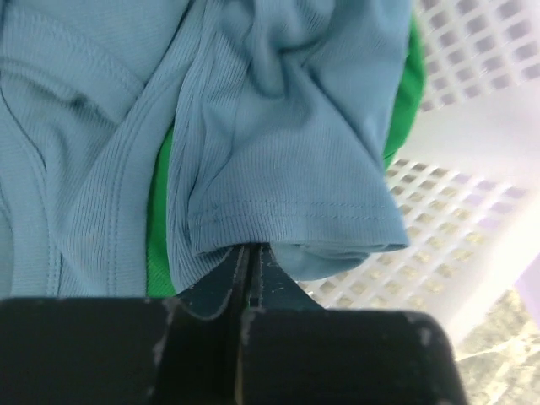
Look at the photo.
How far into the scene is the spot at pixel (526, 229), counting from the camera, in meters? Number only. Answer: 0.146
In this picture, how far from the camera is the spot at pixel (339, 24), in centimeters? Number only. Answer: 13.2
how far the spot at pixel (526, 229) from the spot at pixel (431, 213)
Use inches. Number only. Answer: 1.6
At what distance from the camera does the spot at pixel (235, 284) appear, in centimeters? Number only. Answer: 9.0
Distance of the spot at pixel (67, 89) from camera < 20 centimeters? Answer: Yes
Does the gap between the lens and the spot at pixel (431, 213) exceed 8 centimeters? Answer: Yes
